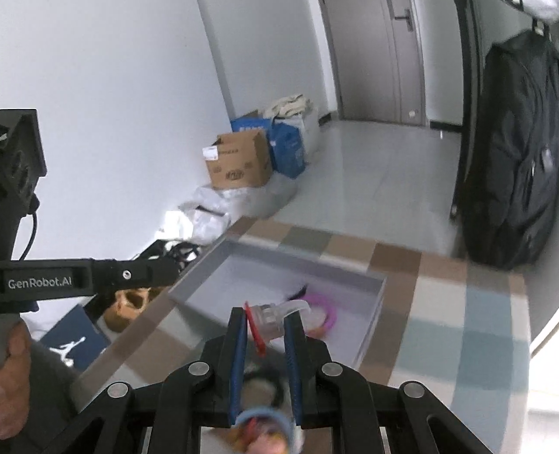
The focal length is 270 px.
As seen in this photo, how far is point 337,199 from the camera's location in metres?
1.260

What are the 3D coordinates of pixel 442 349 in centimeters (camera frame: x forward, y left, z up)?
(20.1, -15.6, -11.1)

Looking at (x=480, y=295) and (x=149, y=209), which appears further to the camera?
(x=149, y=209)

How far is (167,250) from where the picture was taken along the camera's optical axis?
1049mm

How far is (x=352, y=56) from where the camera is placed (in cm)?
200.2

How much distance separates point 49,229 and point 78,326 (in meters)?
0.358

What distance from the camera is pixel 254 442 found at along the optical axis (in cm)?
15.1

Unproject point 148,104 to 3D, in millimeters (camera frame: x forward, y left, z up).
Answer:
(935, 528, 515)

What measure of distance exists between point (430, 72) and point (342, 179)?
55.99 inches

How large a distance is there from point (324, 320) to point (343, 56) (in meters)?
2.493

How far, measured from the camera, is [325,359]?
83mm

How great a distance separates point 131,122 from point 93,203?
1.151 ft

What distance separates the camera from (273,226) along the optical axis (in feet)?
1.351

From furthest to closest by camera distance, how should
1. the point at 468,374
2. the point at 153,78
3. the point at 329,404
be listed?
the point at 153,78, the point at 468,374, the point at 329,404

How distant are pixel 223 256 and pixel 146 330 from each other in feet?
0.430

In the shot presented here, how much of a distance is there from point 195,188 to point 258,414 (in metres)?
1.180

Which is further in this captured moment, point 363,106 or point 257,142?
point 363,106

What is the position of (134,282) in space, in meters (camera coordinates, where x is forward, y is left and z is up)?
(0.142, 0.086, -0.032)

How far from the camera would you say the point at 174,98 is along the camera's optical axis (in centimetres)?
102.8

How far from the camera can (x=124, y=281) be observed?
0.136 m

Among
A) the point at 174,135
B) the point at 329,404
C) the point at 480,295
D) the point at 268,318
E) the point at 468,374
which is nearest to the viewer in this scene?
the point at 329,404

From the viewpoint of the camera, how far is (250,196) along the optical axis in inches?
45.13

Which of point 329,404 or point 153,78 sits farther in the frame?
point 153,78
